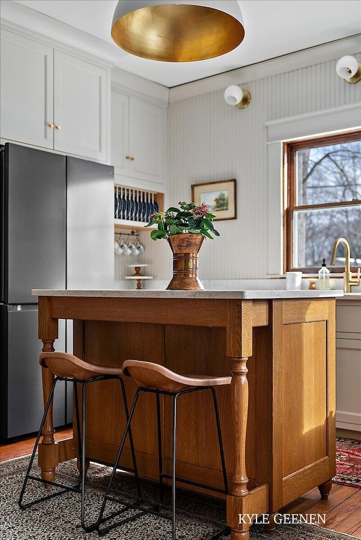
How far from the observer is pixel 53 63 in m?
3.95

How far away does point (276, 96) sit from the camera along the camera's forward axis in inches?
182

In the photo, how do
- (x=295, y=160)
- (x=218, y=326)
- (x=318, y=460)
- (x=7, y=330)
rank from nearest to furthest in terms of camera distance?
(x=218, y=326), (x=318, y=460), (x=7, y=330), (x=295, y=160)

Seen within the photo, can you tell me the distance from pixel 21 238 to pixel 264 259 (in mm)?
2044

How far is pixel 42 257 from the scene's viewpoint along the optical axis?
3732 mm

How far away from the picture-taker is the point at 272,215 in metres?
4.64

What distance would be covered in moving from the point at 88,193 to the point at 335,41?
2202 millimetres

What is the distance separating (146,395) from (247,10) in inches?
107

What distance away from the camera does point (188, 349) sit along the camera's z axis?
2420 mm

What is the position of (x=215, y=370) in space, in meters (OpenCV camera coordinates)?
(0.15, 0.43, 2.34)

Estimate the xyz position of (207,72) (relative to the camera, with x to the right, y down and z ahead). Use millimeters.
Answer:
(244, -1762, 4906)

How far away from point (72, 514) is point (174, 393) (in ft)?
2.59

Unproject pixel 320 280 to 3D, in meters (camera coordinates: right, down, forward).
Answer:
(1.04, 0.08, 4.08)

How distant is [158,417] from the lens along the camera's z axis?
2.37 m

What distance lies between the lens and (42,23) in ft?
12.4

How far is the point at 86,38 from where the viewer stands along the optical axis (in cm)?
407

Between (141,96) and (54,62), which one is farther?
(141,96)

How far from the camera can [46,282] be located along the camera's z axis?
375 centimetres

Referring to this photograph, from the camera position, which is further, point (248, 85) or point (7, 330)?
point (248, 85)

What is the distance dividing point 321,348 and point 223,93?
3.17 meters

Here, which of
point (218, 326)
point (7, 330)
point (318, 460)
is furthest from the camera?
point (7, 330)

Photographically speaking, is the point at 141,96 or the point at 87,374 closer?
the point at 87,374

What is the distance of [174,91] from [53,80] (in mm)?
1669
